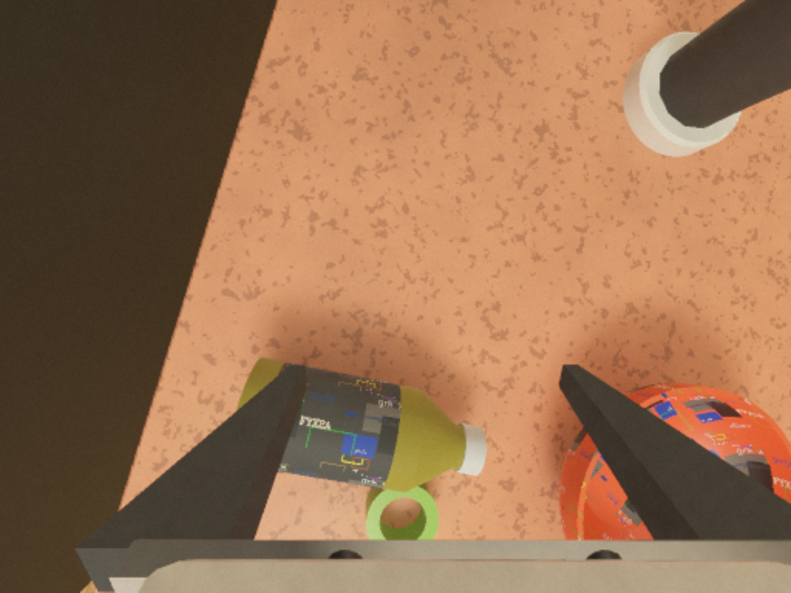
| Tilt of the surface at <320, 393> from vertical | 43° |
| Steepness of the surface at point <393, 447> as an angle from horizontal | 7° |
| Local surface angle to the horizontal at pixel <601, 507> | 1° |
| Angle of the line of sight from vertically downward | 7° |
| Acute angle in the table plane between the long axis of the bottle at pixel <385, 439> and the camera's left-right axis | 13° |
